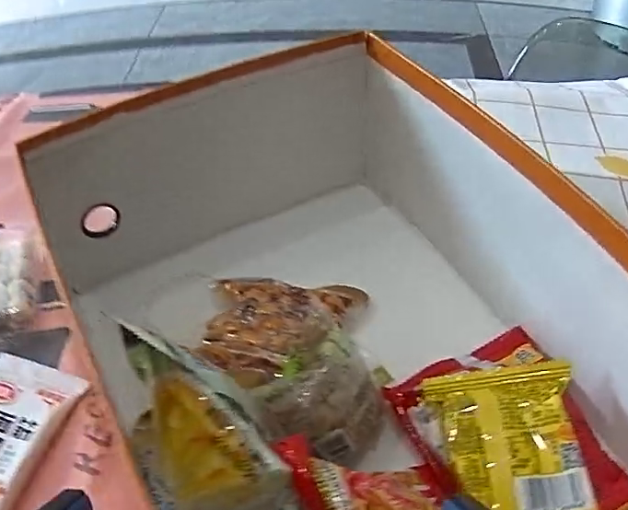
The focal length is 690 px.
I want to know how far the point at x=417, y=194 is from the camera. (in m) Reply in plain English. Measured from the camera, the point at x=417, y=194 is 0.42 m away.
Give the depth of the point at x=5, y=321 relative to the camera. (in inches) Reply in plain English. The point at x=5, y=321 is at a depth of 15 in.
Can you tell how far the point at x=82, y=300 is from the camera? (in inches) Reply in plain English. From where the picture was taken, the point at x=82, y=300 is about 16 in away.
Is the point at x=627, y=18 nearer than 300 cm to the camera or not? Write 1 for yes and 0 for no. 1
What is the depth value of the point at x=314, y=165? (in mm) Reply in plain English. The camera is separated from the point at x=314, y=165 by 443 mm.
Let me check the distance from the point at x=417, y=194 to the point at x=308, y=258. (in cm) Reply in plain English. The 3D distance between the point at x=417, y=194 and the point at x=308, y=258 comes to 8 cm.
